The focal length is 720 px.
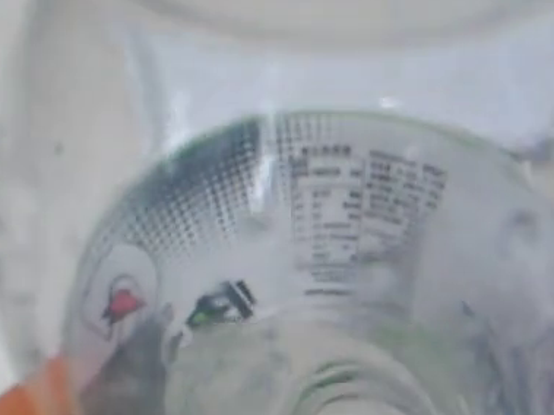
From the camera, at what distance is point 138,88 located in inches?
15.44

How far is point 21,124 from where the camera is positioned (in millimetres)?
391

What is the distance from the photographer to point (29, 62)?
413 millimetres

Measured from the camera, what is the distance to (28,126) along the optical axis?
390 millimetres

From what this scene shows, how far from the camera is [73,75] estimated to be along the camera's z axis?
15.79 inches

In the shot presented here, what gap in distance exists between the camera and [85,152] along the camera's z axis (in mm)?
375

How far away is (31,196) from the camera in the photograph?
0.368 metres

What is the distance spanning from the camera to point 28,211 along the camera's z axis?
365mm

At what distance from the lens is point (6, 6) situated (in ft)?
1.458
